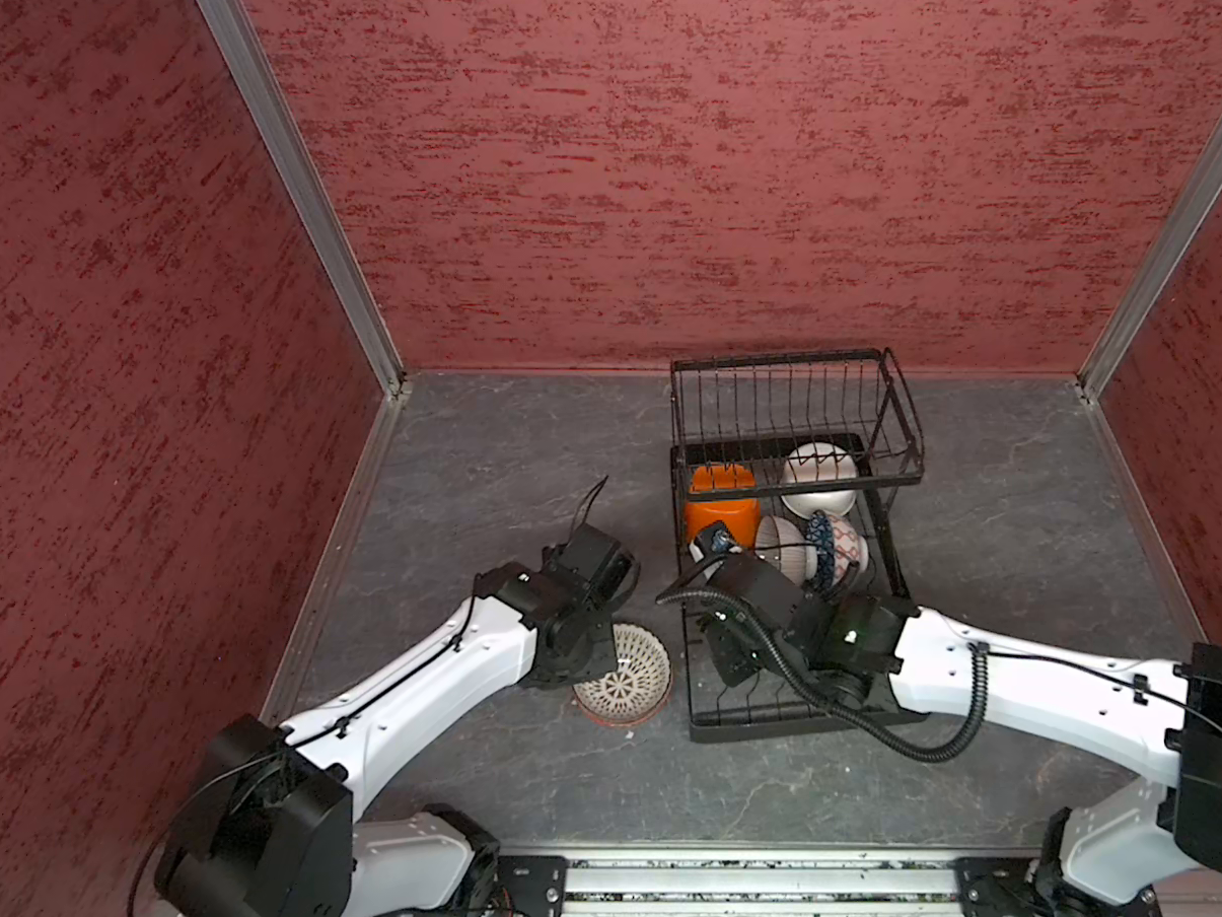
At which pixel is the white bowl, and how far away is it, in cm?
(837, 503), 100.7 cm
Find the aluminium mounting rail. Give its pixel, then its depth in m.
(611, 898), 0.763 m
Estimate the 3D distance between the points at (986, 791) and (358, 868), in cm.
64.8
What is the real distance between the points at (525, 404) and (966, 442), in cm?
71.1
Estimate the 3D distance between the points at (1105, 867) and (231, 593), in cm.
93.8
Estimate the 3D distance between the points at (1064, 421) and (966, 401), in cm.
15.4
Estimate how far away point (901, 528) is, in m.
1.054
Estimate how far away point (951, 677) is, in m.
0.511
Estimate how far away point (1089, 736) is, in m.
0.484
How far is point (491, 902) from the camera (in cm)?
73.2
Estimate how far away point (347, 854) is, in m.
0.438
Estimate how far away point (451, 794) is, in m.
0.813
